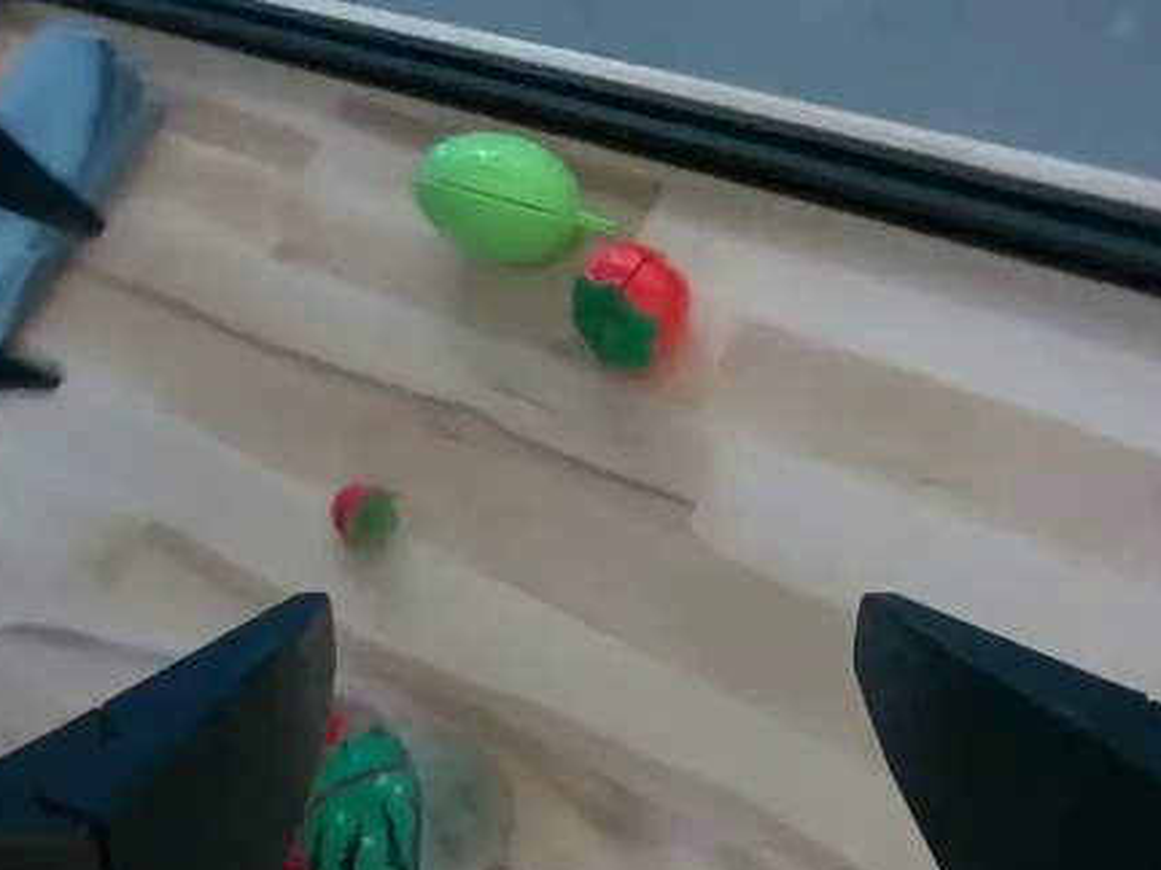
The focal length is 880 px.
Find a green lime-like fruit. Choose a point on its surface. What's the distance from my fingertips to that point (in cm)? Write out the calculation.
Where the fingertips would meet: pixel (622, 631), depth ≈ 10.9 cm
Green lime-like fruit: pixel (496, 187), depth ≈ 33.6 cm
Forward = object depth − fingertip depth = 33.6 − 10.9 = 22.7 cm
Right of the fingertips ≈ -2.6 cm
Down from the fingertips ≈ -13.1 cm
Total distance = √(forward² + right² + down²) = √(22.7² + (-2.6)² + (-13.1)²) = 26.3 cm
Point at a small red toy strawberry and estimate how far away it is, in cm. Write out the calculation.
Position in the image: (628, 292)
Edges: (631, 243), (631, 370)
Span in pixels = 370 − 243 = 127 px
Physical span ≈ 4.5 cm
Depth = focal length × physical span ÷ span in pixels = 880 × 4.5 ÷ 127 = 31.2 cm
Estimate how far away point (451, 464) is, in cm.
35.7
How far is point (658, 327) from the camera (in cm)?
31.2
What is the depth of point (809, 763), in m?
0.290
